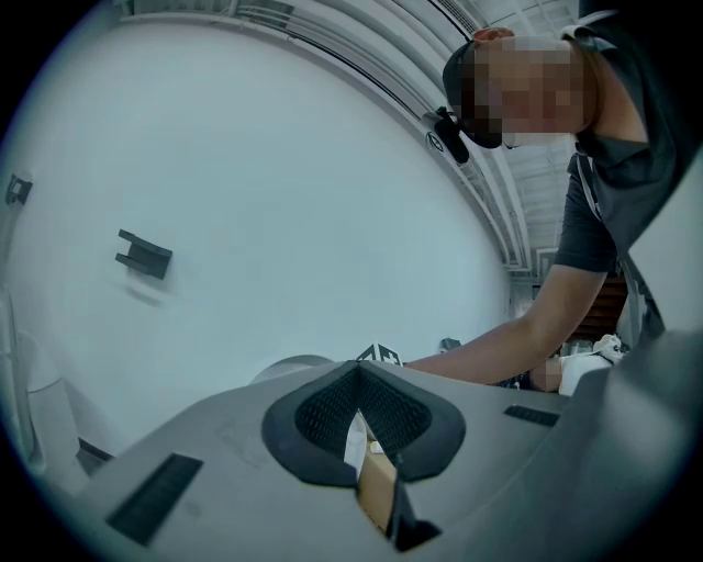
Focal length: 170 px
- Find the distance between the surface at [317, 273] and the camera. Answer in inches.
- 25.0 in.
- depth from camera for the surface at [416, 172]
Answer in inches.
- 41.2 in.
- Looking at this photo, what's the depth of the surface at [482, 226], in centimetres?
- 186.6 cm.
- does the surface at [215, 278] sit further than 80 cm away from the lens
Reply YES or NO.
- NO.
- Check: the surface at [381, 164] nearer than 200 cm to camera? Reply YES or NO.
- YES.
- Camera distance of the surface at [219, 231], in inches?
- 17.2 in.
